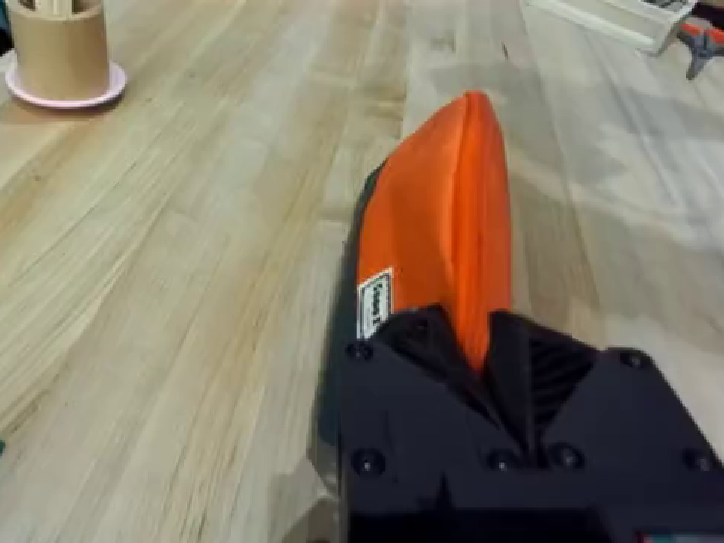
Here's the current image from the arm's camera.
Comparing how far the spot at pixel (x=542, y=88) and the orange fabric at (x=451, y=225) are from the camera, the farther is the spot at pixel (x=542, y=88).
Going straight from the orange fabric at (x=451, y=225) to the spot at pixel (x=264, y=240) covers 0.147 meters.
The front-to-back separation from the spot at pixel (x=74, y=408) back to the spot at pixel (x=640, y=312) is 0.125 meters.
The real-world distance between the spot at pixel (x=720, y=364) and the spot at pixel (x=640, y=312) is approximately 0.049 meters.
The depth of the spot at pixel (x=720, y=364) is 0.331 meters.
